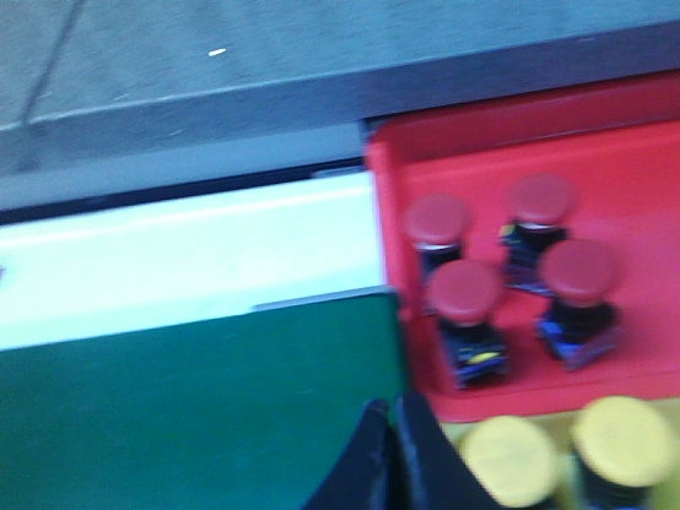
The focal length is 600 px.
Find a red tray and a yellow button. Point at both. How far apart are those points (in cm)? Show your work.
Red tray: at (672, 156), depth ≈ 44.3 cm
Yellow button: at (506, 450), depth ≈ 25.2 cm
Difference across the image ≈ 22.5 cm
Depth difference = 44.3 − 25.2 = 19.1 cm
Total distance = √(difference across the image² + depth difference²) = √(22.5² + 19.1²) = 29.5 cm
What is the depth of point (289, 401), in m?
0.288
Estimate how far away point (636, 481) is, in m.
0.242
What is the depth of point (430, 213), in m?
0.339
